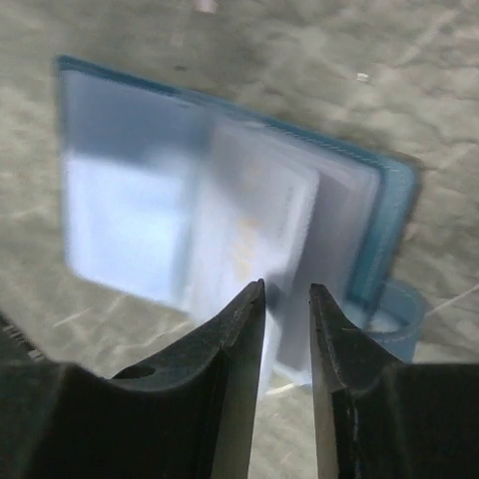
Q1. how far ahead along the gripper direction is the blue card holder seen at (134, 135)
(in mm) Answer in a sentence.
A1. For the fingertips to be even with the blue card holder seen at (134, 135), the arm must advance 65 mm.

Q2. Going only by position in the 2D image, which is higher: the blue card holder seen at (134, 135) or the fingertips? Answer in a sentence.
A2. In the 2D image, the blue card holder seen at (134, 135) appears higher than the fingertips.

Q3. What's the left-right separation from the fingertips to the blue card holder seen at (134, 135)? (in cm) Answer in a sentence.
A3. Lining my fingers up with the blue card holder seen at (134, 135) takes a sideways move of 6.4 cm left.

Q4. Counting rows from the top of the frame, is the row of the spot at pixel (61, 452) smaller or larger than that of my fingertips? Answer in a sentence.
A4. The row number is larger for the spot at pixel (61, 452).

